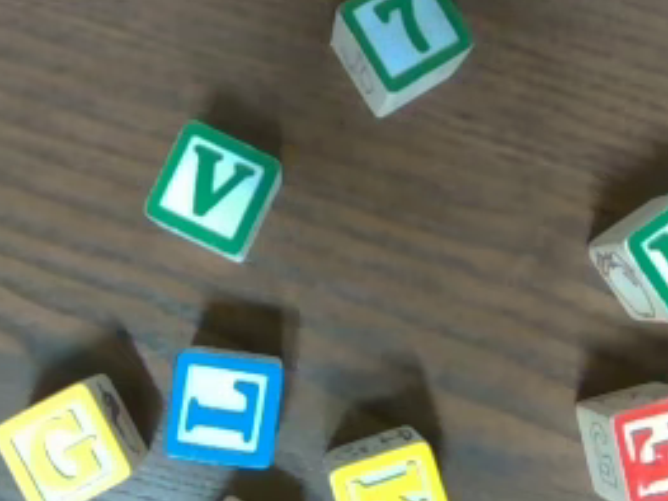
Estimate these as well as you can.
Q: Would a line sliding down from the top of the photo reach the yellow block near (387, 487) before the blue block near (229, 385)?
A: No.
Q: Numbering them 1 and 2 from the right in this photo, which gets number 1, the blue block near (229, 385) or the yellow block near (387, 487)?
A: The yellow block.
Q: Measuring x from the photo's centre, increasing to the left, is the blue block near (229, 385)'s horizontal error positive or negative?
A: Positive.
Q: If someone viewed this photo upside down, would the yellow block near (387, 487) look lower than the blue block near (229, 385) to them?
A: No.
